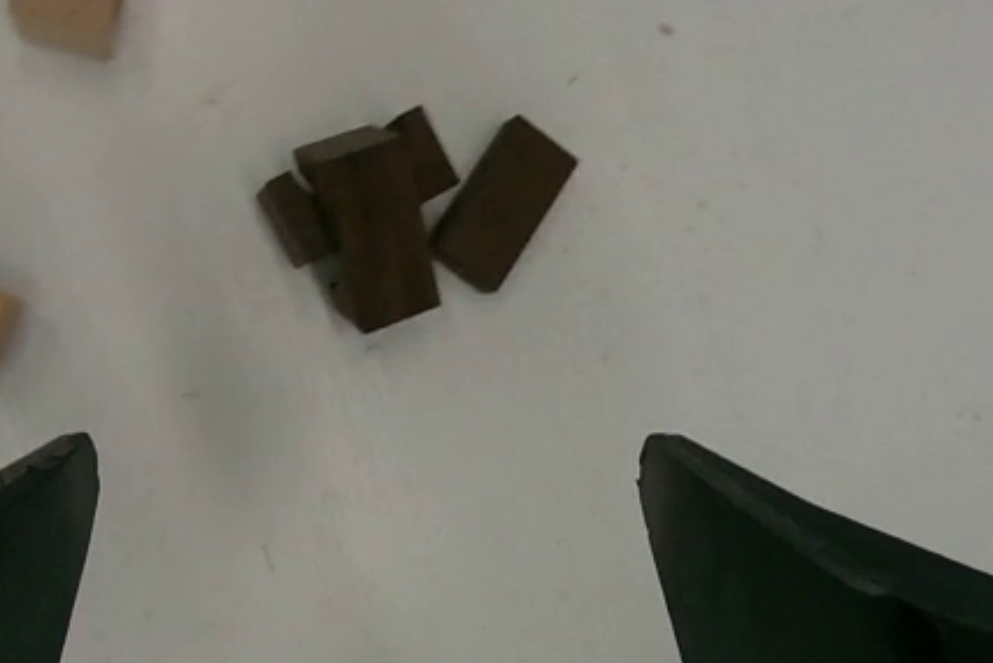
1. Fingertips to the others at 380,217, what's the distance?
approx. 0.149 metres
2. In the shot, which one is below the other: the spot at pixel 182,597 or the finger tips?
the spot at pixel 182,597
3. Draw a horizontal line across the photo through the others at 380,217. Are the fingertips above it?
no
